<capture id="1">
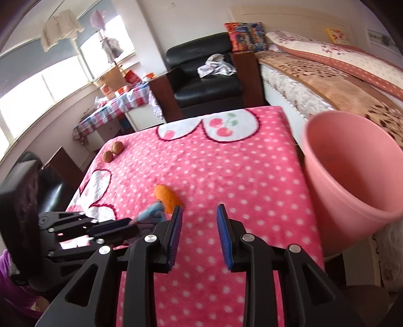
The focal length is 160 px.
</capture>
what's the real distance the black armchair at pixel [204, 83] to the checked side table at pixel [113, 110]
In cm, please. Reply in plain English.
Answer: The segment joining the black armchair at pixel [204, 83] and the checked side table at pixel [113, 110] has a length of 95.8 centimetres.
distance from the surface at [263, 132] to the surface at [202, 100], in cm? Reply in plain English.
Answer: The straight-line distance between the surface at [263, 132] and the surface at [202, 100] is 107.1 centimetres.
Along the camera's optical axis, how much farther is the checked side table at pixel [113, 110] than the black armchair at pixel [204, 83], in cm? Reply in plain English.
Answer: Behind the black armchair at pixel [204, 83], at a greater camera distance, sits the checked side table at pixel [113, 110], by 19.5 centimetres.
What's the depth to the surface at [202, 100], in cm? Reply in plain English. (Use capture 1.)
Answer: The distance from the camera to the surface at [202, 100] comes out to 119.2 centimetres.
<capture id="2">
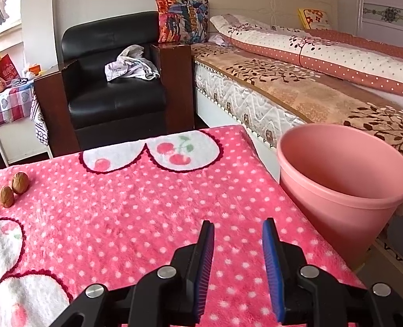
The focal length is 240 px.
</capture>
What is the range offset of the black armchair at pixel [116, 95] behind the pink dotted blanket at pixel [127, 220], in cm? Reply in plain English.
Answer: Relative to the camera, the black armchair at pixel [116, 95] is deeper than the pink dotted blanket at pixel [127, 220] by 95.9 centimetres.
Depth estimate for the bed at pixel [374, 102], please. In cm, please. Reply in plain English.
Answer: From the lens, the bed at pixel [374, 102] is about 52.7 centimetres away.
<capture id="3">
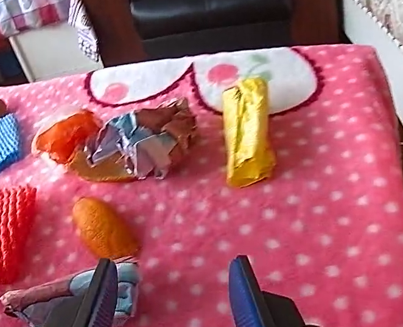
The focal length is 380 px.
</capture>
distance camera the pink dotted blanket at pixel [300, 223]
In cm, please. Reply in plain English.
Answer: The photo places the pink dotted blanket at pixel [300, 223] at a depth of 21.0 centimetres.
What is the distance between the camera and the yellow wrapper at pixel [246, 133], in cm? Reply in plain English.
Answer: The distance from the camera to the yellow wrapper at pixel [246, 133] is 24.8 centimetres.
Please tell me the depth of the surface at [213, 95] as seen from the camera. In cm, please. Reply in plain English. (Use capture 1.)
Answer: Relative to the camera, the surface at [213, 95] sits at a depth of 115.8 centimetres.
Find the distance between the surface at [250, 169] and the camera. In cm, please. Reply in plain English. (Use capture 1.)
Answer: The estimated depth of the surface at [250, 169] from the camera is 21.4 centimetres.
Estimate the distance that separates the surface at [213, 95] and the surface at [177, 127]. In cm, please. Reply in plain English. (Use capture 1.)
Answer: The Euclidean distance from the surface at [213, 95] to the surface at [177, 127] measures 96.0 centimetres.
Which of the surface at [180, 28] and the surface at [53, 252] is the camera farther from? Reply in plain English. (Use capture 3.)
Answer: As for the surface at [180, 28] and the surface at [53, 252], the farther away is the surface at [180, 28].
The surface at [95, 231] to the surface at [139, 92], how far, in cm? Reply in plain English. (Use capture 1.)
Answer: The 3D distance between the surface at [95, 231] and the surface at [139, 92] comes to 139.8 centimetres.
